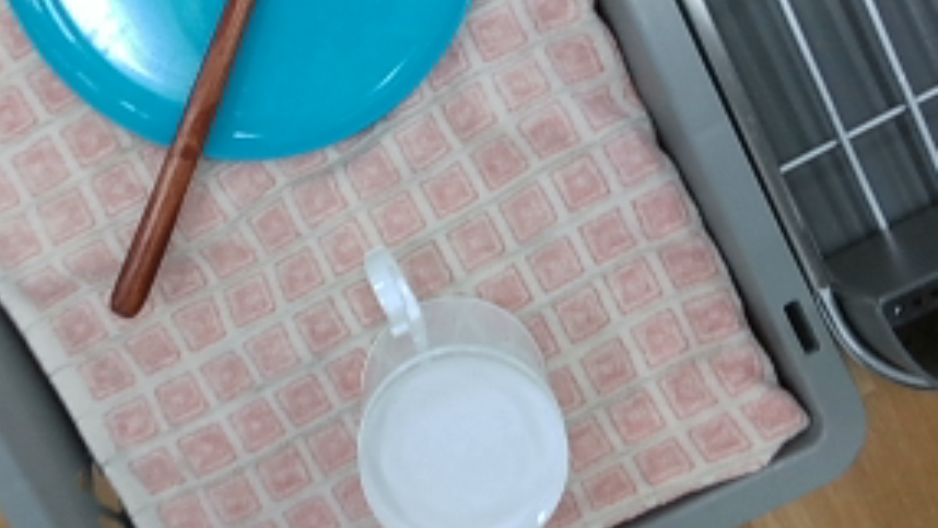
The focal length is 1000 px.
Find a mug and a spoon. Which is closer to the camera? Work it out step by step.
Mug: pixel (464, 441), depth ≈ 31.3 cm
Spoon: pixel (204, 103), depth ≈ 35.6 cm
Compare the depths: 31.3 < 35.6
Answer: mug
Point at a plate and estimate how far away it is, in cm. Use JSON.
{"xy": [306, 31], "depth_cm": 36.4}
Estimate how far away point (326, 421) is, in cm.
39.2
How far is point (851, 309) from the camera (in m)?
0.351
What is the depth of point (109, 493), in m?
0.411
